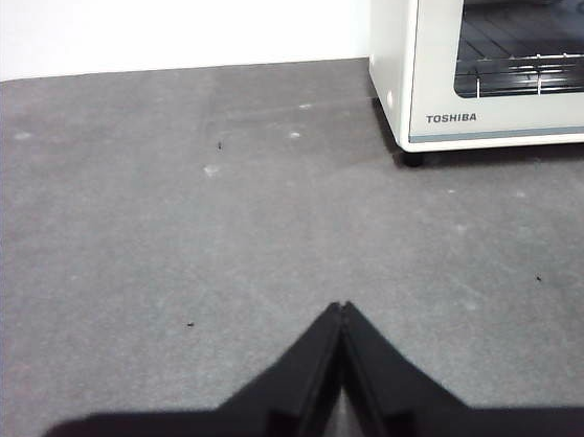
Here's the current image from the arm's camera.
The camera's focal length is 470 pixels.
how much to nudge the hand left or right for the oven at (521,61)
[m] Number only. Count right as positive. 0.136
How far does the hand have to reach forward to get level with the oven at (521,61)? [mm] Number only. 278
